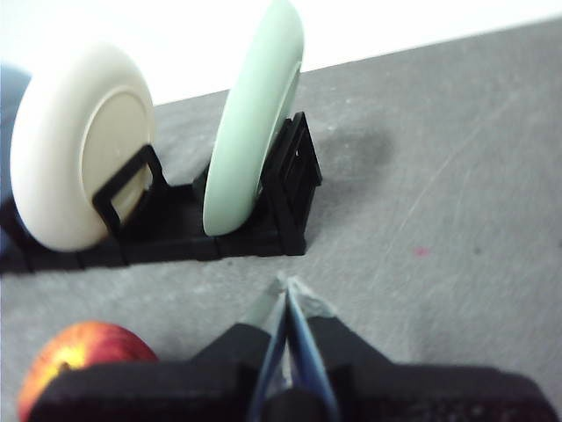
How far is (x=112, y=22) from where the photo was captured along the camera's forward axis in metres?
0.767

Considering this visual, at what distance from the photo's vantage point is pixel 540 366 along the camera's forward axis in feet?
0.682

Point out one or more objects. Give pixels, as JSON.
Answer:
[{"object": "apple", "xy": [83, 362]}]

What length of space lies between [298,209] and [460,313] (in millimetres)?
154

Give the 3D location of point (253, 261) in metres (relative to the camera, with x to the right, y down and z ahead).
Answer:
(-0.030, 0.045, 0.344)

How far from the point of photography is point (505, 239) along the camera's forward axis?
285 mm

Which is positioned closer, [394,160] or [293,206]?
[293,206]

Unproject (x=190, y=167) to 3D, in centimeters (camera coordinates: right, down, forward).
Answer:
(-13.5, -5.8, 54.6)

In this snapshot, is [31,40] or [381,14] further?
[31,40]

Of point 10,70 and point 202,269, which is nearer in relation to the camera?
point 202,269

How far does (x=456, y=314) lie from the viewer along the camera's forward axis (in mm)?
247

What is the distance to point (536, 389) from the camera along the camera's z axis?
56mm

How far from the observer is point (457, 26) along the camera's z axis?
66.5 cm

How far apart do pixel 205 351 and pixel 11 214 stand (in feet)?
1.365

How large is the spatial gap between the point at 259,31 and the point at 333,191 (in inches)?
7.28

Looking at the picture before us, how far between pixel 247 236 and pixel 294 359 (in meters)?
0.231

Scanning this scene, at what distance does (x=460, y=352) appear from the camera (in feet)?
0.742

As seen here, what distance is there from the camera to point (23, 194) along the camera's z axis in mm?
295
